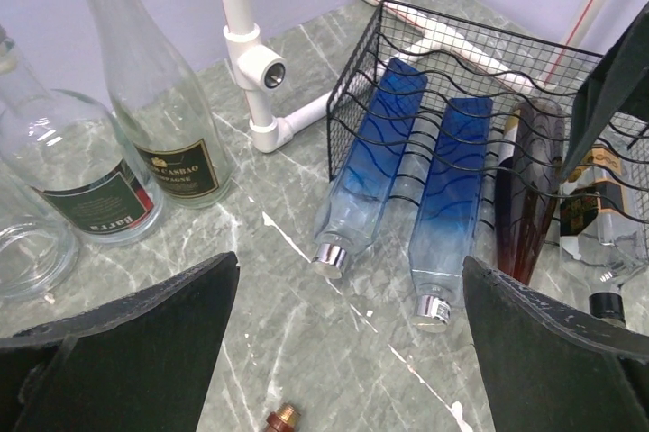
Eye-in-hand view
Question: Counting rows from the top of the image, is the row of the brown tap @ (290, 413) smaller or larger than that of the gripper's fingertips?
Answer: larger

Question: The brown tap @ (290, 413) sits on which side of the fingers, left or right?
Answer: left

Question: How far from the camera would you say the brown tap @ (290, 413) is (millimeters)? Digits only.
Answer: 339

